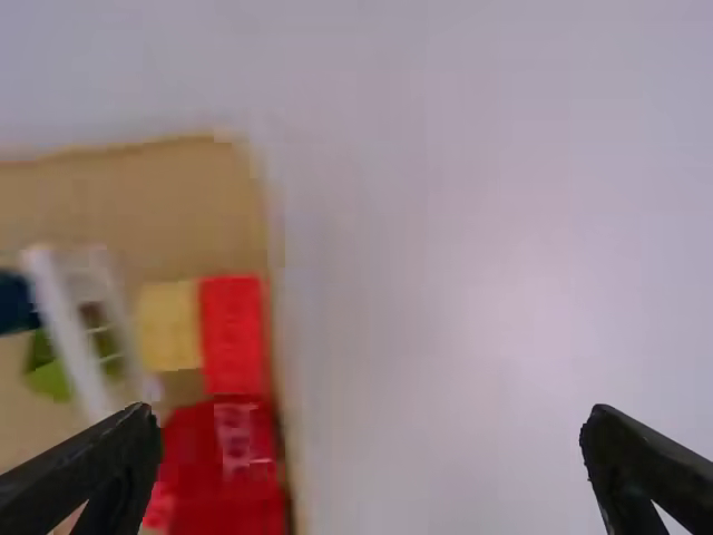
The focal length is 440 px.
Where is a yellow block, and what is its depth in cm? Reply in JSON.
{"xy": [169, 326], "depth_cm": 22.9}
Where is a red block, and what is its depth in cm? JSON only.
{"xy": [233, 334], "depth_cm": 23.3}
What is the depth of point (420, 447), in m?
0.25
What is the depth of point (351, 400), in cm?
24.8
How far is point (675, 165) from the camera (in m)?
0.24
